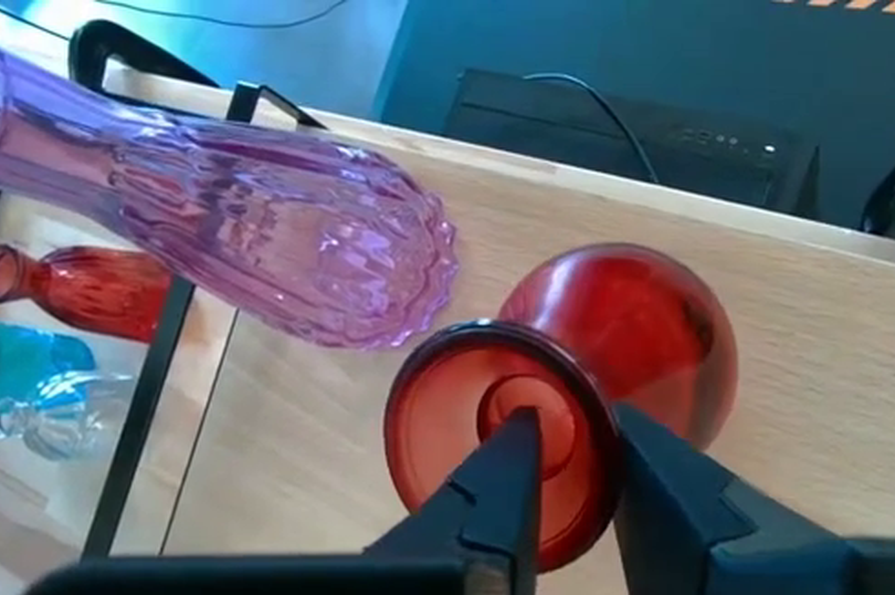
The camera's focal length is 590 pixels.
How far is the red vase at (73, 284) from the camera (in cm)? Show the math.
Real size ≈ 5.2 cm
Edge pixels: (66, 322), (81, 247)
Size in the image = √((81 - 66)² + (322 - 247)²) = 76 px
Distance from the camera = focal length · real size / size in the image = 590 · 5.2 / 76 = 40.4 cm
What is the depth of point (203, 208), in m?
0.141
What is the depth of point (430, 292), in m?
0.207
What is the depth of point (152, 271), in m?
0.434
